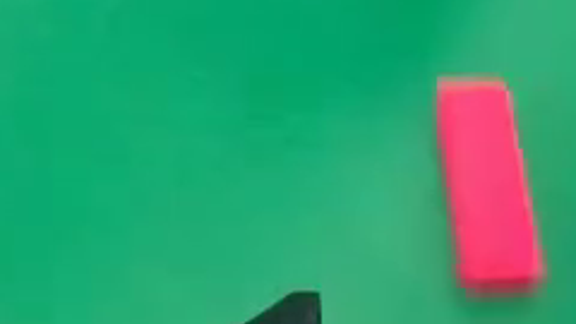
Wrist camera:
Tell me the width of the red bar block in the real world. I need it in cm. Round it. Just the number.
3

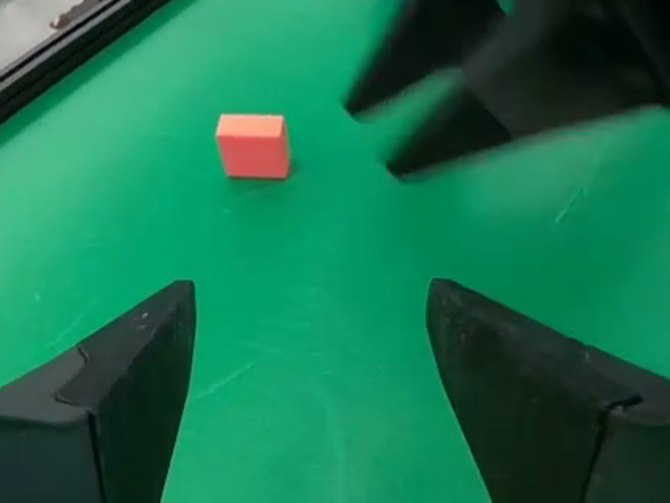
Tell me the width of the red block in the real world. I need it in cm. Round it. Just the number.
3

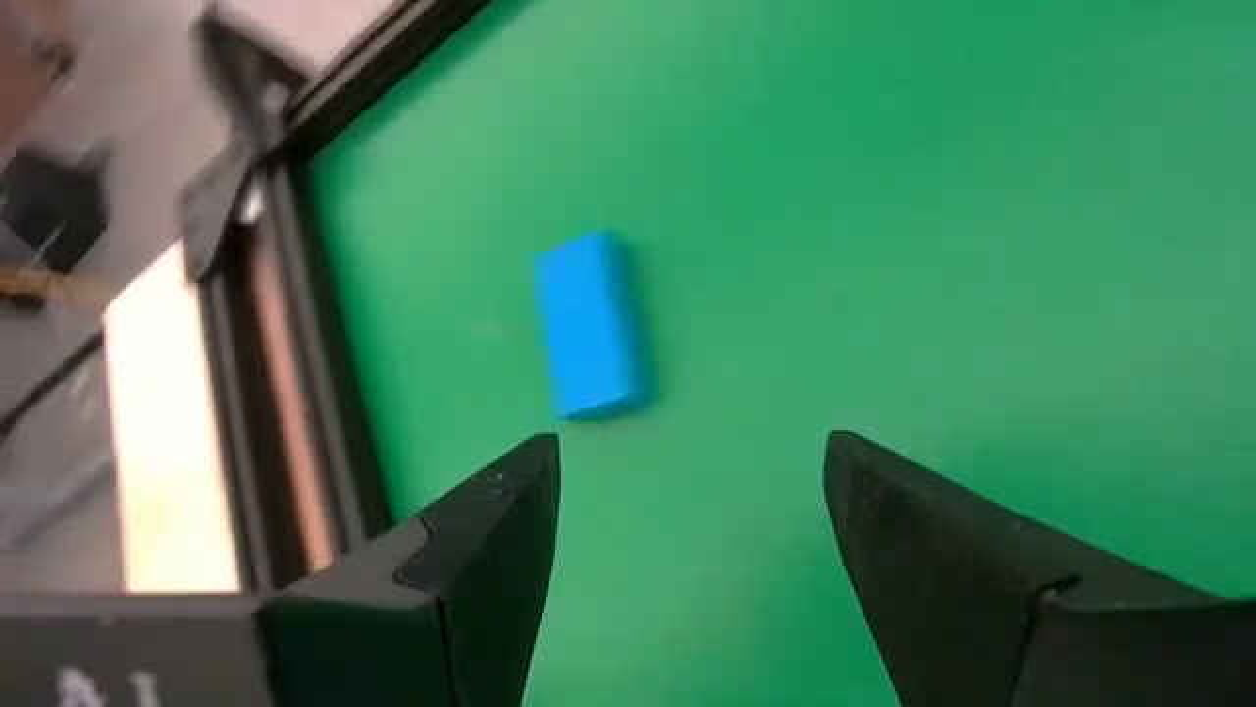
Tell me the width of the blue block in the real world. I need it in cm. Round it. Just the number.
3

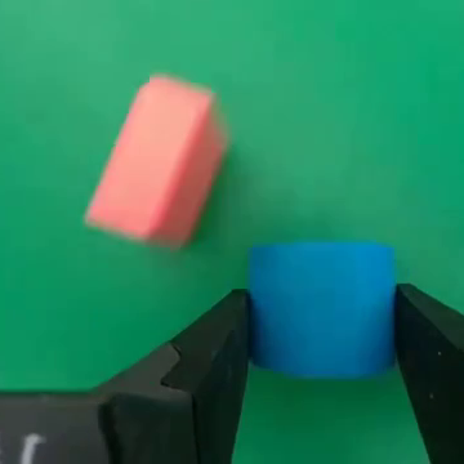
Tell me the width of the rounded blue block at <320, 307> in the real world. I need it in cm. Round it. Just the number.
3

